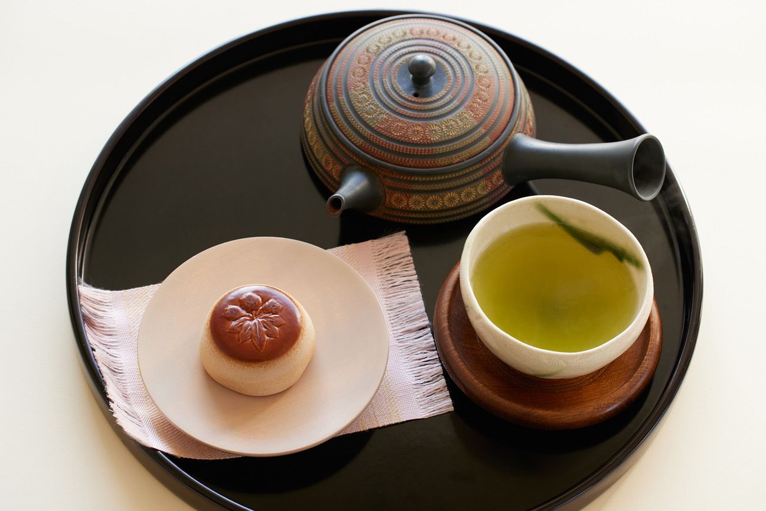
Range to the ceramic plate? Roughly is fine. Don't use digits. six hundred three millimetres
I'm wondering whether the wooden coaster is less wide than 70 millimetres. no
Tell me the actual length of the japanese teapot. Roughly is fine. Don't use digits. one hundred eighty-four millimetres
